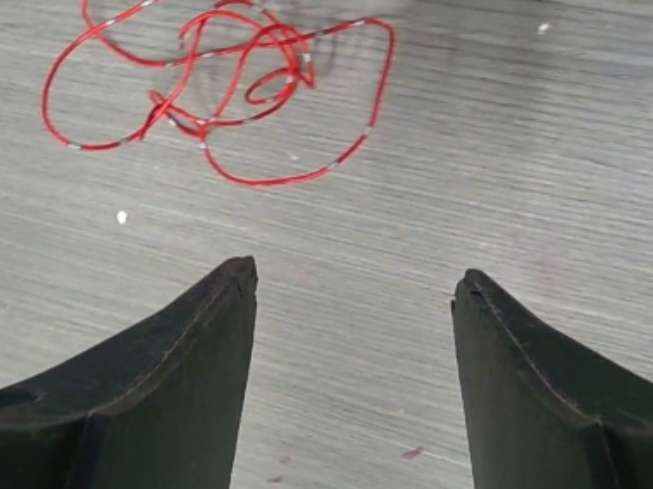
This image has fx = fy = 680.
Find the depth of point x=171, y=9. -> roughly 21.8 cm
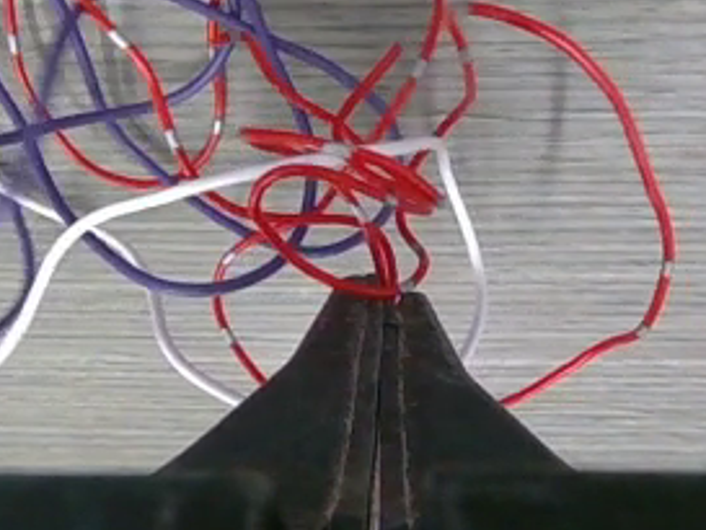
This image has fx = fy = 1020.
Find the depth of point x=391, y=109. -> roughly 16.2 cm
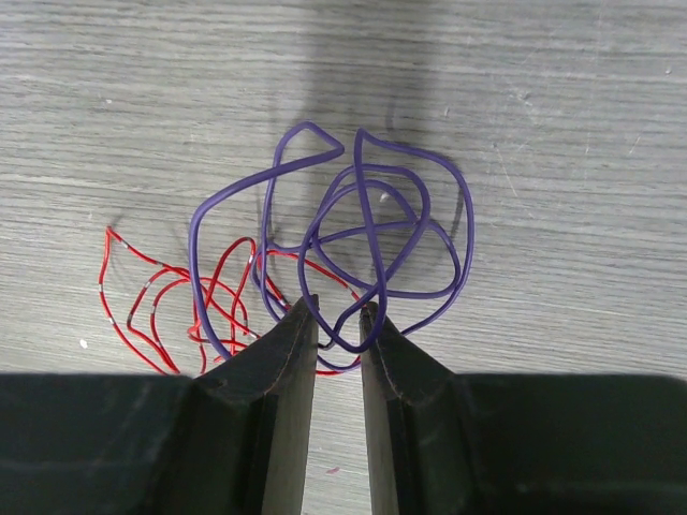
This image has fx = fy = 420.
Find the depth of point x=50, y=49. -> roughly 12.6 cm
